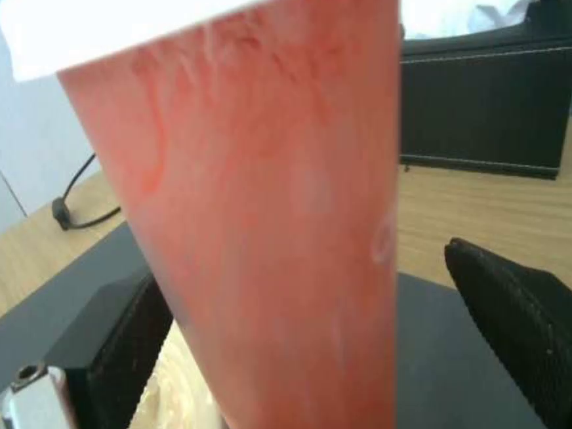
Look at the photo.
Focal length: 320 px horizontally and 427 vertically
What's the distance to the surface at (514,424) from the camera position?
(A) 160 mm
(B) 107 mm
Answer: (A)
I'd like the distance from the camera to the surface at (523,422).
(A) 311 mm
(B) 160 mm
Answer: (B)
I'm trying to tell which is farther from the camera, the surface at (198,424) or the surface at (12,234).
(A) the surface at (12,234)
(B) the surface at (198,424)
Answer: (A)
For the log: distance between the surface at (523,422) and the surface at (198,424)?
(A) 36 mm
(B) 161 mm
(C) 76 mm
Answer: (B)
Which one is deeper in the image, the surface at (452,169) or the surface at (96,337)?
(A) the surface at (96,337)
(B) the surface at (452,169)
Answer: (B)
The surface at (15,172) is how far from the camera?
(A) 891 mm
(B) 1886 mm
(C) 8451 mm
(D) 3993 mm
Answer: (A)
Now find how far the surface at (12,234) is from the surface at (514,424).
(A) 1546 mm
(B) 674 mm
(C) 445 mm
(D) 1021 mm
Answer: (B)
